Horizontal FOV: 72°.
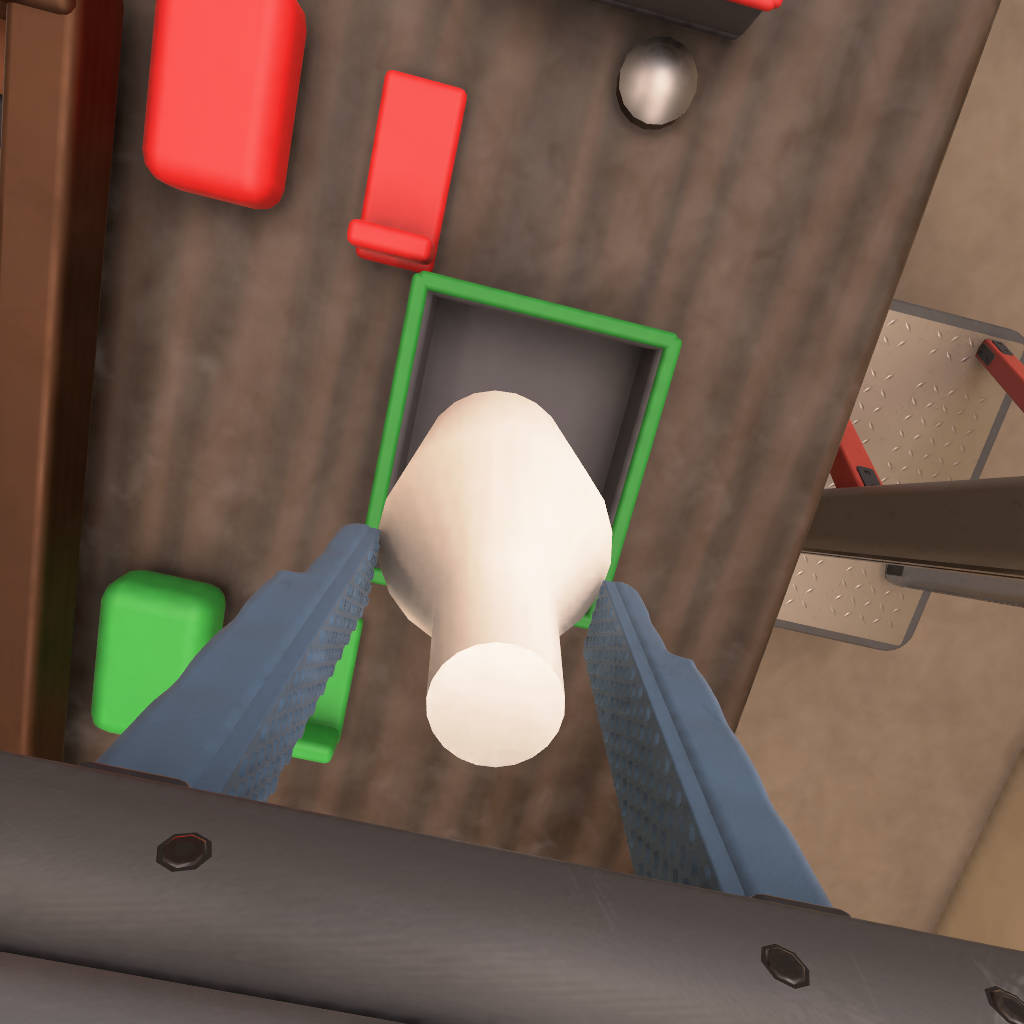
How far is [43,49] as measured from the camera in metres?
0.422

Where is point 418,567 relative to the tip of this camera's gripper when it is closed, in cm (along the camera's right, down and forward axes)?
(-1.5, -1.0, -3.6)

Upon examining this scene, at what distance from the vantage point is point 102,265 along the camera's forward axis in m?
0.501

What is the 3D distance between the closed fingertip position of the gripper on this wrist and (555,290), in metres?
0.391

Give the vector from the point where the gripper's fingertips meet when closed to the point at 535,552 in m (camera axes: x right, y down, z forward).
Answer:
(0.014, -0.014, -0.046)

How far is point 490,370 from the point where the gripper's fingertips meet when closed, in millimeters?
365

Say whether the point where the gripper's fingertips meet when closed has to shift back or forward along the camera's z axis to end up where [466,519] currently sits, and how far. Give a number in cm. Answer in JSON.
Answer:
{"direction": "back", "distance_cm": 3.9}

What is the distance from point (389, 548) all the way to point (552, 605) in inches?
2.45

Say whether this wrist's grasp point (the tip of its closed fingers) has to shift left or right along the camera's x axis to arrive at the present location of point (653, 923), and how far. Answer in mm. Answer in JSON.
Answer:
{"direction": "right", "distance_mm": 22}

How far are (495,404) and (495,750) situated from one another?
164mm

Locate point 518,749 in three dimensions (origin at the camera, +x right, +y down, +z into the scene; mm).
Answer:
(1, 42, 123)

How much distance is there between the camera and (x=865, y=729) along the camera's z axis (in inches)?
61.34

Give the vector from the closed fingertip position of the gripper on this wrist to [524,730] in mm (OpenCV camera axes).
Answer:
(10, 15, -85)

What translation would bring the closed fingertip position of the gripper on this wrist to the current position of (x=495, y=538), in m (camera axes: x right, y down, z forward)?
(0.004, -0.017, -0.047)

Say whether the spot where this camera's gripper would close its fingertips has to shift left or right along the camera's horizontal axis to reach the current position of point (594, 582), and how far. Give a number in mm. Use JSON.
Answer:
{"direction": "right", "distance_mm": 31}

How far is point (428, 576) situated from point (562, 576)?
3.2 cm

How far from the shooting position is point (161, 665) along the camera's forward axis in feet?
1.846

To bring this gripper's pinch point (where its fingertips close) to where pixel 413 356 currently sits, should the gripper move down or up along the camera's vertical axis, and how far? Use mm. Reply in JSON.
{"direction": "up", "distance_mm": 132}

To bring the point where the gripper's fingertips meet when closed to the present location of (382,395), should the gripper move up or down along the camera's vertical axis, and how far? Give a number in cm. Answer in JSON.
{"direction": "up", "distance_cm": 11.7}

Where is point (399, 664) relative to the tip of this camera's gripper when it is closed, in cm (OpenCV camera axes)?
(-9.3, 11.3, 41.8)
